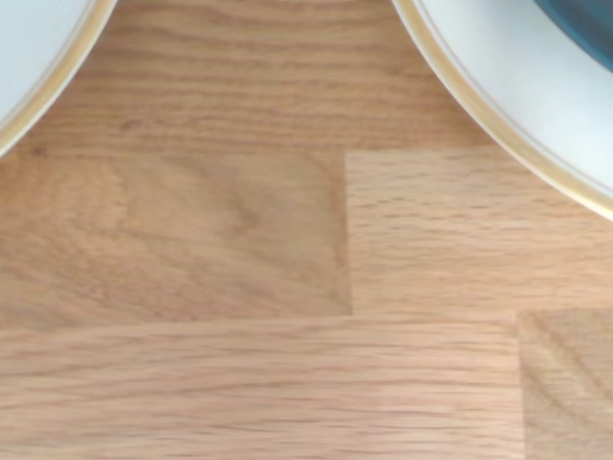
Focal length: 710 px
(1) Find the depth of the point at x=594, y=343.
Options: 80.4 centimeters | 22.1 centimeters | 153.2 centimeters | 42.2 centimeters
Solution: 22.1 centimeters
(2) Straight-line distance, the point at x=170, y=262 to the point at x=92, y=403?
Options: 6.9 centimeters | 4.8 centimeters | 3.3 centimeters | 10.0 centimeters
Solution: 4.8 centimeters
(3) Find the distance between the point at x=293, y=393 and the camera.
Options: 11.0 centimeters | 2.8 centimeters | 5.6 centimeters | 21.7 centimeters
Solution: 21.7 centimeters
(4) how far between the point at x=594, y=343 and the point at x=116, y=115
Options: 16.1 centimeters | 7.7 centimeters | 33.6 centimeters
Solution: 16.1 centimeters
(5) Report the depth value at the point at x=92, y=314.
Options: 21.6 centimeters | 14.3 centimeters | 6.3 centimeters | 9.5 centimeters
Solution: 21.6 centimeters
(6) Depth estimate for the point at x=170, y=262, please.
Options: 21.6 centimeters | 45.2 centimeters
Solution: 21.6 centimeters
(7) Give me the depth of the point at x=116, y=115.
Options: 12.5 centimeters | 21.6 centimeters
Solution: 21.6 centimeters
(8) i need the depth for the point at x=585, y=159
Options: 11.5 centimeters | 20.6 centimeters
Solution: 20.6 centimeters
